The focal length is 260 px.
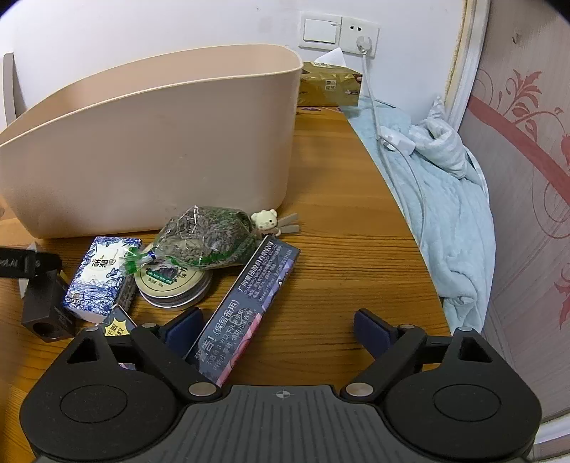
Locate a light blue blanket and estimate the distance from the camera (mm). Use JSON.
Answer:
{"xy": [445, 199], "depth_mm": 365}

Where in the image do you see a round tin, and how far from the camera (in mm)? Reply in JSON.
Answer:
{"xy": [174, 281], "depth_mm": 150}

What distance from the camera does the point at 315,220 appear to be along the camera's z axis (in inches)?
8.61

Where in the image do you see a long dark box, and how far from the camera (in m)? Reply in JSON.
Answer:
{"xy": [245, 307], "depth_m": 0.140}

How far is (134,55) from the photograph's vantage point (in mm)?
406

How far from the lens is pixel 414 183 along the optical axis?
36.0 cm

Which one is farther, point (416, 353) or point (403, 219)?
point (403, 219)

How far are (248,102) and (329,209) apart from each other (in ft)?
0.42

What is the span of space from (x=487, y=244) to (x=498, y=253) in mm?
157

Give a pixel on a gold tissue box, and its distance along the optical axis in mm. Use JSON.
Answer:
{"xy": [330, 86], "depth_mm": 370}

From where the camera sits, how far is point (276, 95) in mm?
128

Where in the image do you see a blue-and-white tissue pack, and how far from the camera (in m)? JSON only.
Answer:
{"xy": [101, 278], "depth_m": 0.147}

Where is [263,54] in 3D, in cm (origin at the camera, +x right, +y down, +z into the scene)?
(-2.1, -22.2, 24.0)

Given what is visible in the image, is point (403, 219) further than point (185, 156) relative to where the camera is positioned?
Yes

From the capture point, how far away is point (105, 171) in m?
0.14

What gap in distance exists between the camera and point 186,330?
12.0cm

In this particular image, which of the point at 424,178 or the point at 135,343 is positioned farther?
the point at 424,178

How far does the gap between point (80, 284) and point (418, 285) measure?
9.55 inches

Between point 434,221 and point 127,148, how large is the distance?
35.7 centimetres

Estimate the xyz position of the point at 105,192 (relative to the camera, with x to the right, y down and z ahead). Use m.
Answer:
(-0.122, -0.041, 0.152)

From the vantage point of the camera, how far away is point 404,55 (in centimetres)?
44.3

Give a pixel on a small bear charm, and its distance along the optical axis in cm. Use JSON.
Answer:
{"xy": [265, 221], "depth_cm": 18.4}

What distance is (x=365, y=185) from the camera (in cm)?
25.6
